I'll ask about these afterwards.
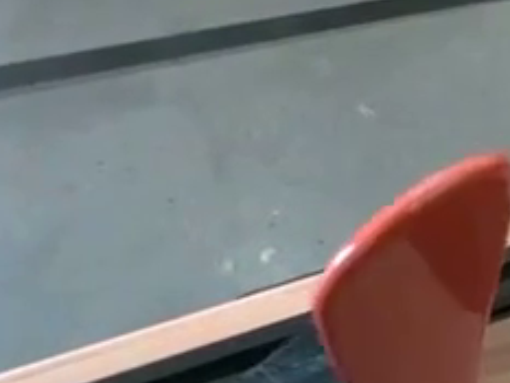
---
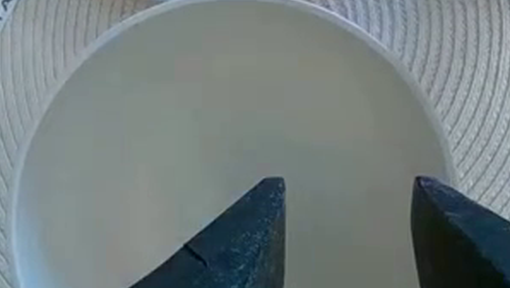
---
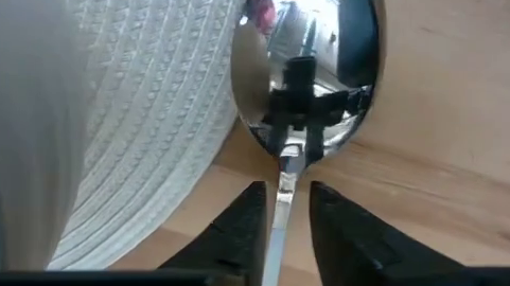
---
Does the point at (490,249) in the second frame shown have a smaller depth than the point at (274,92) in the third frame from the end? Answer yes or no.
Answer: Yes.
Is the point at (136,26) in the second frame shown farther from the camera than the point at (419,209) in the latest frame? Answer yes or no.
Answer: Yes.
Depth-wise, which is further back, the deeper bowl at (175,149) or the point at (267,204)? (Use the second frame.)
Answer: The deeper bowl at (175,149).
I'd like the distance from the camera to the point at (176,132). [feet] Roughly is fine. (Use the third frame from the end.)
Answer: 5 ft.
